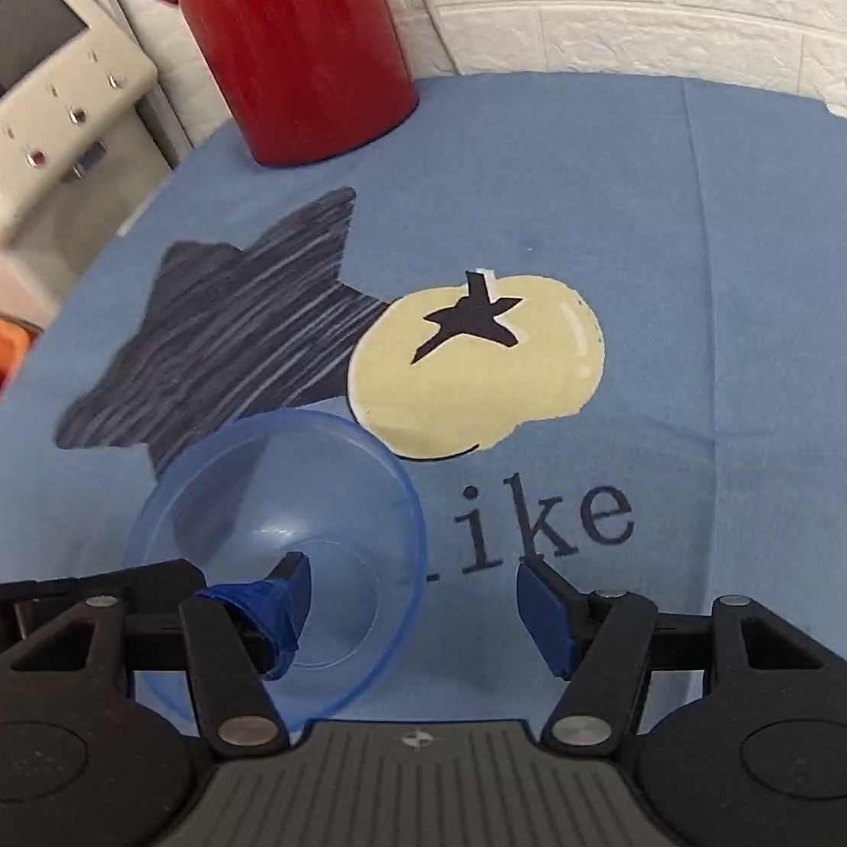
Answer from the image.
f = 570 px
Query: Should the red thermos at (299, 36) go down or up in the frame in order to reach the printed dark star at (239, 327)?
[A] up
[B] down
Result: B
Query: With the red thermos at (299, 36) as the goal, is the required motion of the printed cream circle at (483, 372) to the left or to the right in the image?
[A] left
[B] right
Result: A
Query: Centring the printed dark star at (239, 327) horizontally in the frame: does it need to travel right or left?
[A] left
[B] right
Result: B
Query: Looking at the picture, is the printed cream circle at (483, 372) down or up from the red thermos at (299, 36)? Just say which.
[A] down
[B] up
Result: A
Query: is a 5 cm opening between the fingers wide enough for the printed cream circle at (483, 372)?
[A] No
[B] Yes
Result: A
